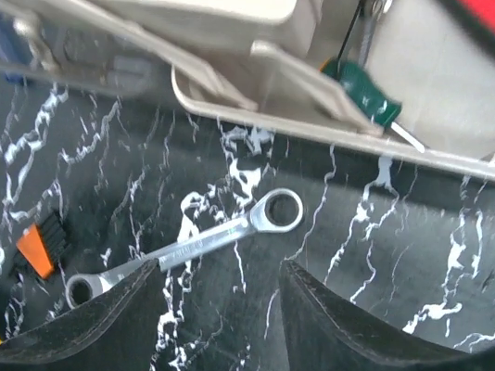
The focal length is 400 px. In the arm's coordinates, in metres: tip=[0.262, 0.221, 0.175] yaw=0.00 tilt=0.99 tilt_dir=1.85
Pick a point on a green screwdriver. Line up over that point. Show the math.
Green screwdriver: pixel (345, 70)
Where the gripper would land: (303, 254)
Offset right in the image ≈ 0.037 m
Offset up in the image ≈ 0.120 m
Image right, in the arm's axes = (cos(yaw), sin(yaw)) = (cos(0.00), sin(0.00)) = (1.000, 0.000)
Image up, in the arm's axes = (-sin(yaw), cos(yaw)) = (0.000, 1.000)
Move = offset right × image right + offset up × image up = 0.037 × (1.000, 0.000) + 0.120 × (0.000, 1.000) = (0.037, 0.120) m
Goal = tip + move = (0.262, 0.221) + (0.037, 0.120) = (0.299, 0.341) m
Distance to move = √(0.037² + 0.120²) = 0.126 m
Lined up already (within 0.02 m)? 0.126 ≥ 0.02, so no
